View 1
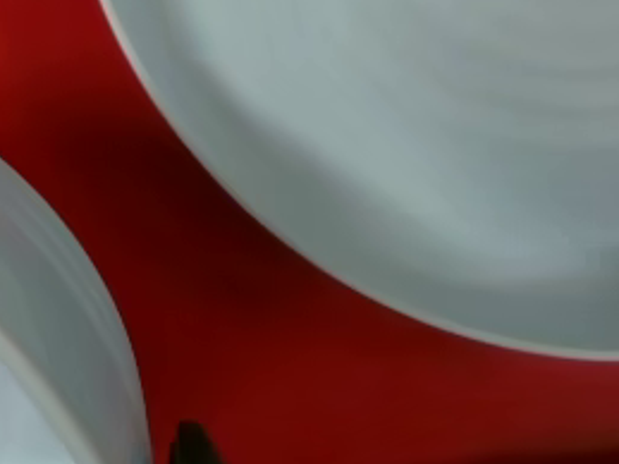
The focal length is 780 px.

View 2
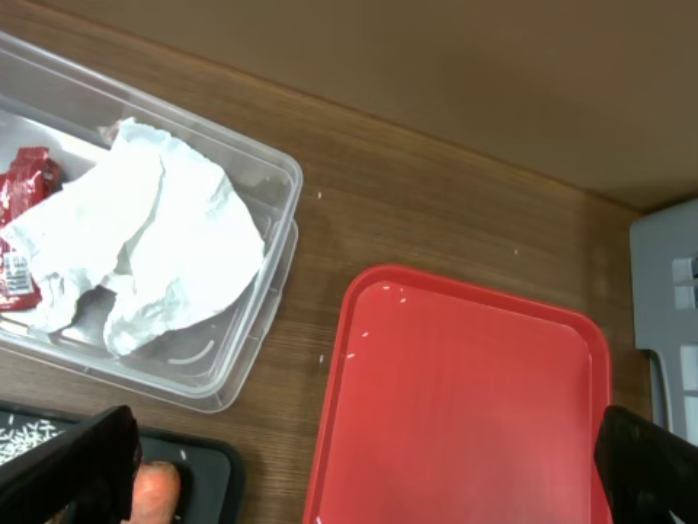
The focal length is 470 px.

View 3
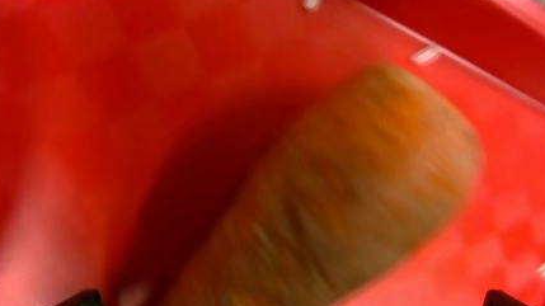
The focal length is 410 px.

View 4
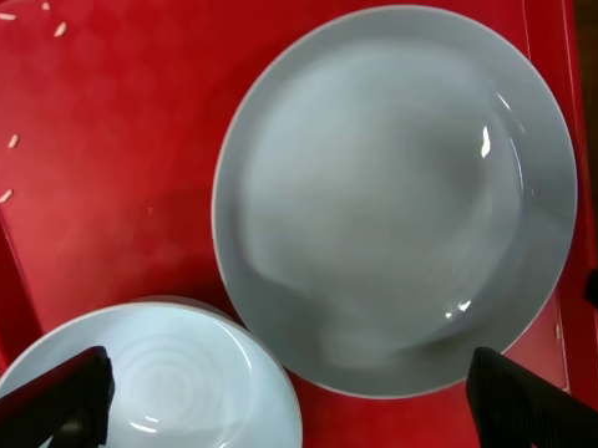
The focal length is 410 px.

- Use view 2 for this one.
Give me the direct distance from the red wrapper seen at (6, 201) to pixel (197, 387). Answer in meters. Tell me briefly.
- It's about 0.203 metres.
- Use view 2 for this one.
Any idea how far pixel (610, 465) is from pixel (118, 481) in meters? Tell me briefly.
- The distance is about 0.093 metres.
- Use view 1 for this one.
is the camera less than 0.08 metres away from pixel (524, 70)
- no
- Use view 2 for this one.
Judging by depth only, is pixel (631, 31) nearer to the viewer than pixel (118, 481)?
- no
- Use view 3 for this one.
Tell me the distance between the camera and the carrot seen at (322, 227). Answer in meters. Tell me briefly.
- I'd say 0.071 metres.
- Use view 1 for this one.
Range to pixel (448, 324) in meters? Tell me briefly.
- The depth is 0.133 metres.
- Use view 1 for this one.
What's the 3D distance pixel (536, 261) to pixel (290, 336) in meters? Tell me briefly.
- My estimate is 0.046 metres.
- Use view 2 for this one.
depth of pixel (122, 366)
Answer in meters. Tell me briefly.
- Estimated at 0.380 metres.
